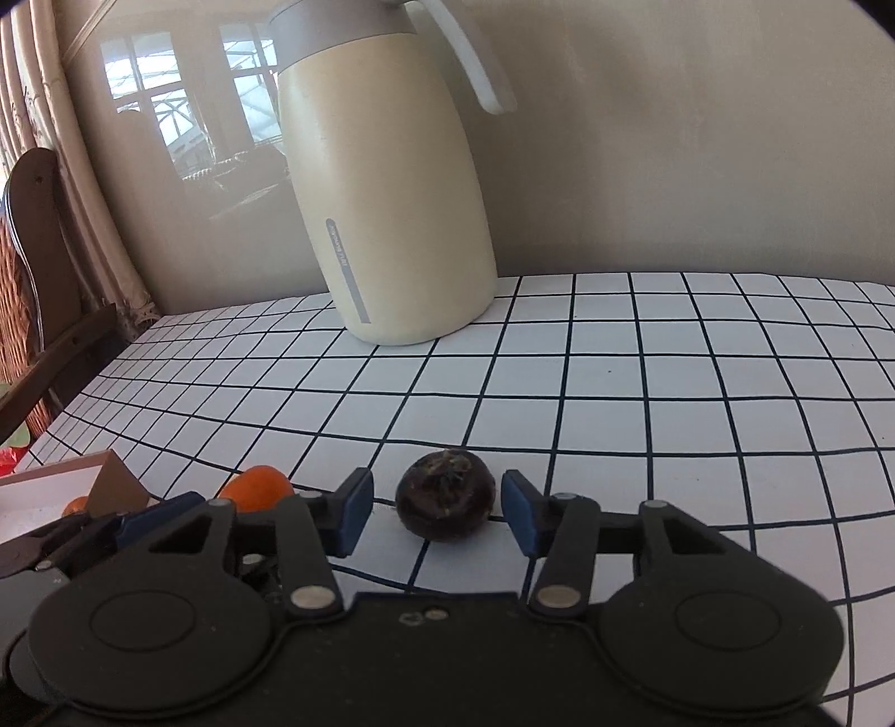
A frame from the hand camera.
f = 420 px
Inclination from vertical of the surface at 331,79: 6 degrees
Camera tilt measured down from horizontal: 34 degrees
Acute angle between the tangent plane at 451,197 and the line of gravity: 1 degree
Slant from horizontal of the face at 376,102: 84 degrees
